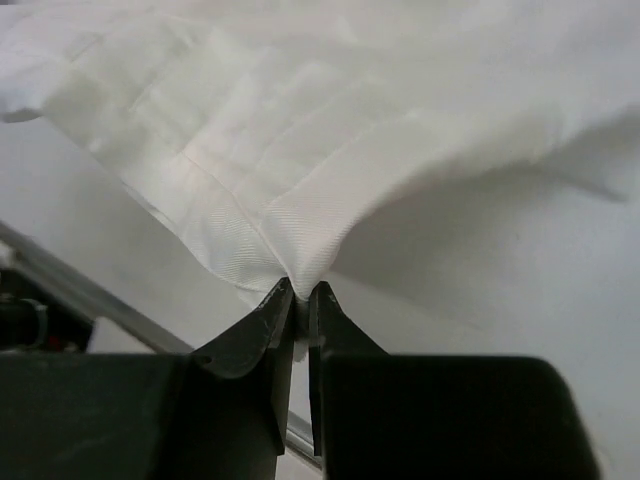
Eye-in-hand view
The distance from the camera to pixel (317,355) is 3.1 inches.
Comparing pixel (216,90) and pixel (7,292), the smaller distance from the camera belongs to pixel (216,90).
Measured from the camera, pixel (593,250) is 11.3 inches away.
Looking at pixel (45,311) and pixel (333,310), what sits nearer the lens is pixel (333,310).
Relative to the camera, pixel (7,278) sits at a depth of 21.1 inches.
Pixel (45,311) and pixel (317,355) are 22.1 inches apart.
